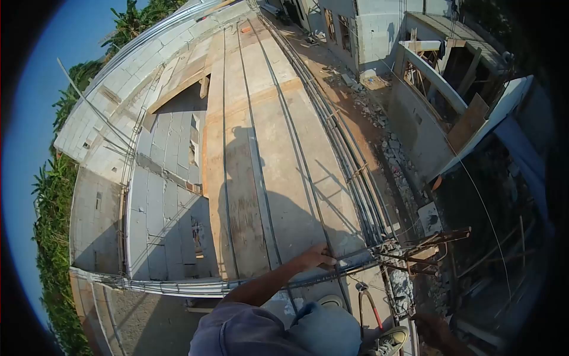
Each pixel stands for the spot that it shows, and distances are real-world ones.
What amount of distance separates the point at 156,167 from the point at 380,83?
23.955ft

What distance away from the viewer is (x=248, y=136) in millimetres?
876

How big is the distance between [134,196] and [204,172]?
919mm

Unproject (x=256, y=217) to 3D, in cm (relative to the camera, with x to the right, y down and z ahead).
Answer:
(-10.3, 15.0, 71.2)

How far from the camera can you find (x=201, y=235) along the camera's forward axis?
2038 millimetres

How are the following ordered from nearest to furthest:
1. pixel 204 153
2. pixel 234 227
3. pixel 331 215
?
1. pixel 331 215
2. pixel 234 227
3. pixel 204 153

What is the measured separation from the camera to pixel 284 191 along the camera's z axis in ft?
2.339

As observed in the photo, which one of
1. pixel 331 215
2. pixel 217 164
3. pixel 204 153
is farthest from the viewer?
pixel 204 153

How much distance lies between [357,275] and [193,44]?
326.8 cm

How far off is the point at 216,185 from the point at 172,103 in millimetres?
1916

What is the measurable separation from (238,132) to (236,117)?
124 millimetres

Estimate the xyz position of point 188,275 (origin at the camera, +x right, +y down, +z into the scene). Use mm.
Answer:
(-938, 955, 1466)

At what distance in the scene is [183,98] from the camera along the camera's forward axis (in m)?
2.188

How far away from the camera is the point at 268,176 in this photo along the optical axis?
2.491 feet

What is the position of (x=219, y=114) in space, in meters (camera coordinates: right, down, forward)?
(-0.373, -0.391, 0.988)

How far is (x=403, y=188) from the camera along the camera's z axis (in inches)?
161.01

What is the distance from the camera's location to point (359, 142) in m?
4.499

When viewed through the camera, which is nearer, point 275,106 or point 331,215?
point 331,215

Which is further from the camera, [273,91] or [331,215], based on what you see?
[273,91]

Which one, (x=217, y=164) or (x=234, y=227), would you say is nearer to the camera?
(x=234, y=227)

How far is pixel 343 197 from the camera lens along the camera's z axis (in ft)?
2.097

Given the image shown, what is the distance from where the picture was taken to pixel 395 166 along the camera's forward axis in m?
4.463

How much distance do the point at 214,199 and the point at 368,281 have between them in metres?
0.726
